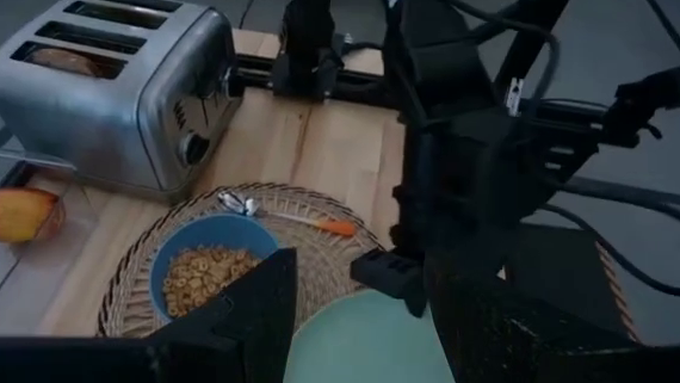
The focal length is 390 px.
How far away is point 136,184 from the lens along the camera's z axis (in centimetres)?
54.6

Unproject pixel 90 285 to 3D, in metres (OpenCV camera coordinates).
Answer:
(-0.320, 0.121, 0.481)

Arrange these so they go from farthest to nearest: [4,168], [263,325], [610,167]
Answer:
[610,167] → [4,168] → [263,325]

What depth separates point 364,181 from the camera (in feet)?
2.093

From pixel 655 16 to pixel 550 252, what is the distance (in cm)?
272.0

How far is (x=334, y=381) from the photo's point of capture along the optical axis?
1.442 ft

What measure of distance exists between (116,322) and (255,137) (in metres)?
0.357

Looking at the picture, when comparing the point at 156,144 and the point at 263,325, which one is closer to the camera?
the point at 263,325

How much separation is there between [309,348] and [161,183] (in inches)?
11.92

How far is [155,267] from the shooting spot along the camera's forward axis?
0.430 metres

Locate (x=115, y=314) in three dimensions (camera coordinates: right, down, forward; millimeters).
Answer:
(-274, 149, 457)

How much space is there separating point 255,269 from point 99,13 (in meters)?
0.620

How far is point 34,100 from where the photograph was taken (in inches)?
18.26

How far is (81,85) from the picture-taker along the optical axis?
17.88 inches

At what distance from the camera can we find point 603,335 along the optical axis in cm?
6.2

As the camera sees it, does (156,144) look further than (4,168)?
No

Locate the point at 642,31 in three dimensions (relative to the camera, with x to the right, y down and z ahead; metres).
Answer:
(2.213, -1.170, 2.873)

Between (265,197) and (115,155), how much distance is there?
211 mm

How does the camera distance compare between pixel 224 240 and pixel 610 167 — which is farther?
pixel 610 167

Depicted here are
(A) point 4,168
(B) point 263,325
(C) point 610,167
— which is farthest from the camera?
(C) point 610,167

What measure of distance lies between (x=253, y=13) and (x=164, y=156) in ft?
8.037

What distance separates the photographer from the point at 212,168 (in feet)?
2.036

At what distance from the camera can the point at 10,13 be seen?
238.8cm
